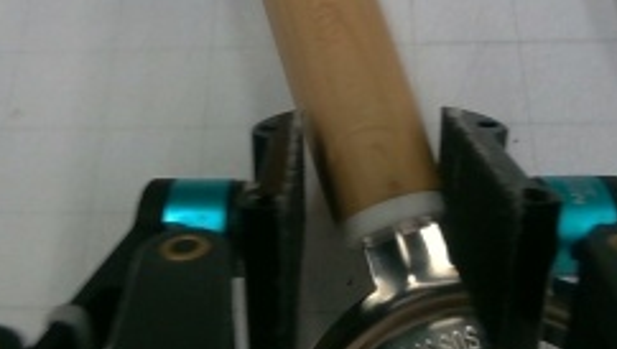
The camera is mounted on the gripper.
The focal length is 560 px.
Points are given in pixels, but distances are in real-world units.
Distance of the spot at 424,133 relative to the spot at 118,21?
Answer:
Approx. 8.2cm
Distance of the spot at 585,184 relative to the spot at 8,21?
Answer:
Approx. 13.5cm
Distance of the spot at 44,286 relative to the spot at 207,141?
Answer:
Approx. 4.5cm
Which one's further back, the spot at 424,133 or the spot at 207,141?
Answer:
The spot at 207,141
Am I right that the spot at 44,286 is closer to the camera than the spot at 8,21, or not?
Answer:
Yep
distance from camera to the spot at 399,138?
Answer:
Approx. 9.5cm
please estimate depth for the spot at 118,21
Answer:
Approx. 13.4cm
